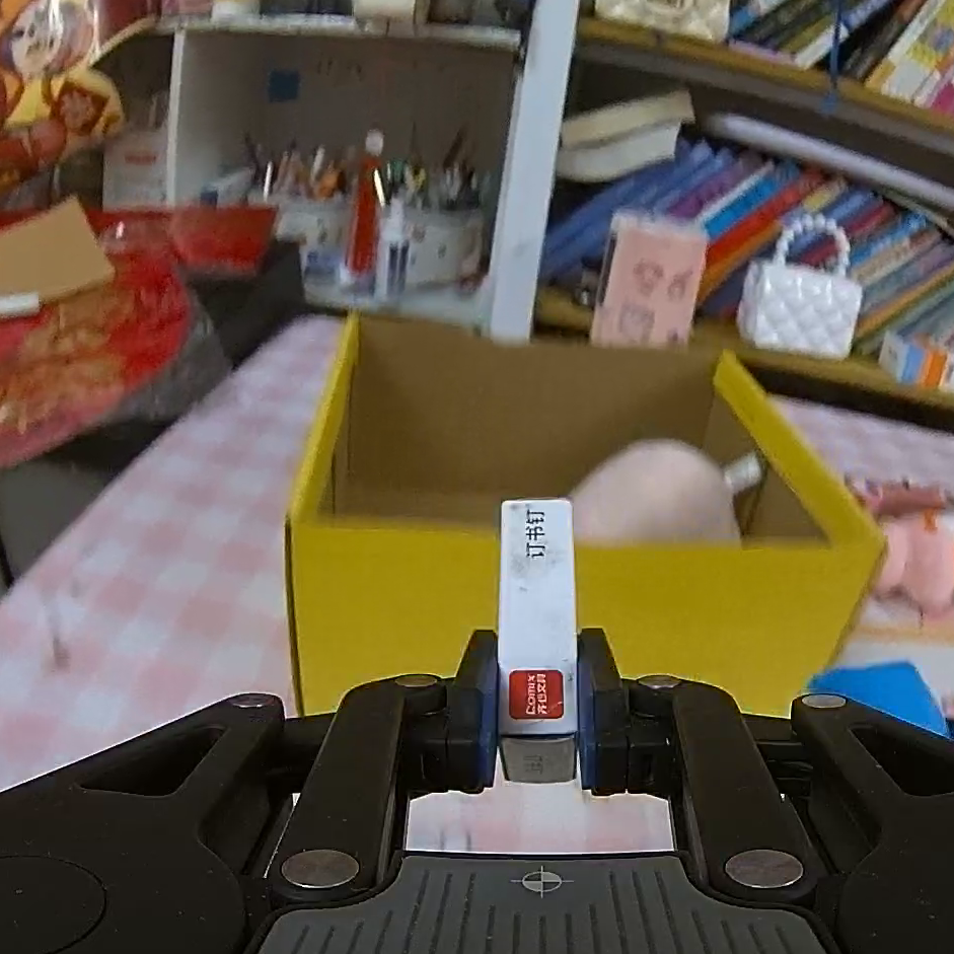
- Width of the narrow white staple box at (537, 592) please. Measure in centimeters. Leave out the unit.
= 1.4
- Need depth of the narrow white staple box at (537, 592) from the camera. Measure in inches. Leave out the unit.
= 5.4
